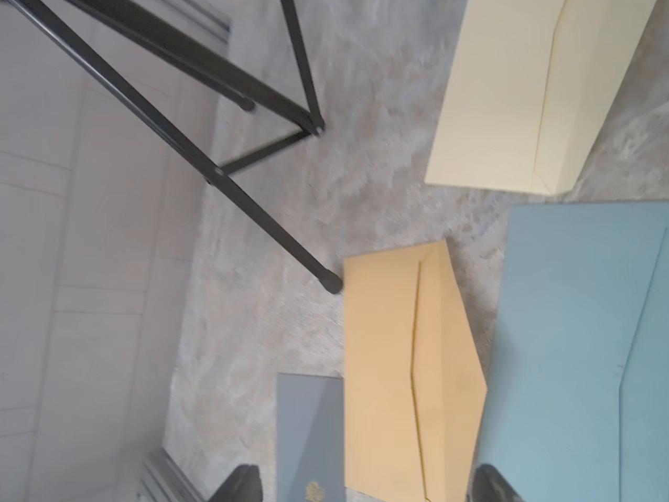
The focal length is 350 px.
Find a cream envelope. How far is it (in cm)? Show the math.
Location: (561, 2)
Edge pixels: (458, 41), (621, 80)
Span in the image = √((621 - 458)² + (80 - 41)²) = 168 px
Physical span ≈ 13.6 cm
Distance = focal length × physical span / span in the image = 350 × 13.6 / 168 = 28.3 cm
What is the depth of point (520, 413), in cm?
26.1
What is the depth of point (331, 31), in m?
0.427
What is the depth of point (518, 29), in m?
0.283
